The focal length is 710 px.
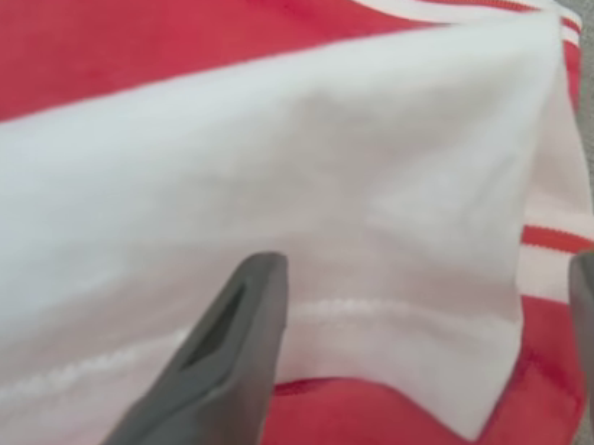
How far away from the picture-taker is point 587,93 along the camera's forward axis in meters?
0.18

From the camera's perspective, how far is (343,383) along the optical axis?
13.0 centimetres

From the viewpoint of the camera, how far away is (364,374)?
0.425 feet

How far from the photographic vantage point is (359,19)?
183 mm

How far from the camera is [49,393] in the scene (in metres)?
0.12

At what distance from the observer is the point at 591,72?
187 mm

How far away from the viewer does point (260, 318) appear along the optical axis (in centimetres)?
9.8
